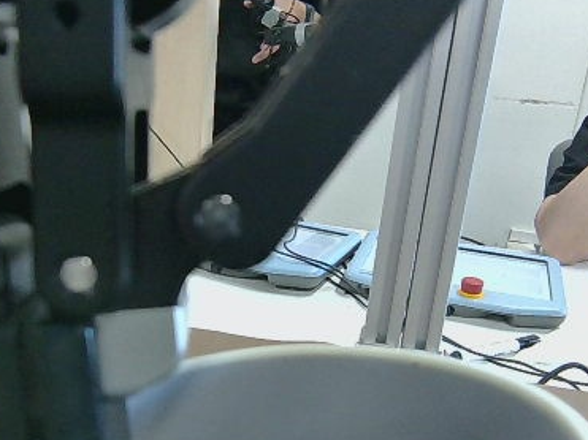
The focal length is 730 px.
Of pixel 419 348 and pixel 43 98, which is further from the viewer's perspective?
pixel 419 348

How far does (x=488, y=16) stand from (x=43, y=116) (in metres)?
0.478

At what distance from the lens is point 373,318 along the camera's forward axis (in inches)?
23.25

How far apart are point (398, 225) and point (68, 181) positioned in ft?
1.600

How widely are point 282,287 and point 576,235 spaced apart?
0.515m

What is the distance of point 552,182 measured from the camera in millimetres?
1345

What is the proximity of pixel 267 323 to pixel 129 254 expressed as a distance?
824 millimetres

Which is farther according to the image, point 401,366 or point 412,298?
point 412,298

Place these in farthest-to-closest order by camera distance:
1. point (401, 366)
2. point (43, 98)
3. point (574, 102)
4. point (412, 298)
point (574, 102) > point (412, 298) > point (401, 366) > point (43, 98)

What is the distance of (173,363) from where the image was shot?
10.6 cm

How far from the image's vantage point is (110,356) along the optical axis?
0.331 ft

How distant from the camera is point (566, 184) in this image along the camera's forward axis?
51.65 inches

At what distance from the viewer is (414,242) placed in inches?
22.33

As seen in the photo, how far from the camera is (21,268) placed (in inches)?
3.96

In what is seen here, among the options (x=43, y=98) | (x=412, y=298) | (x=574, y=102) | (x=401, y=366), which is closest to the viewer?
(x=43, y=98)

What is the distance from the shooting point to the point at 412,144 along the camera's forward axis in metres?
0.549

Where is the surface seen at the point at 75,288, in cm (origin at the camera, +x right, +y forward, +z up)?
(-2.9, 9.5, -0.9)

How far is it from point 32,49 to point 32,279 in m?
0.033

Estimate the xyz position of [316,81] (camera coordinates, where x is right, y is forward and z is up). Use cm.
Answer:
(0.3, 9.2, 1.7)

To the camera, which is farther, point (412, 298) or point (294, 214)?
point (412, 298)

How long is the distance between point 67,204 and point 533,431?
8.9 cm

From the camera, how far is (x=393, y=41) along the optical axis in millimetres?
92

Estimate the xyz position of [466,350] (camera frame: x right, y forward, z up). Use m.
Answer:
(0.204, 0.871, -0.155)
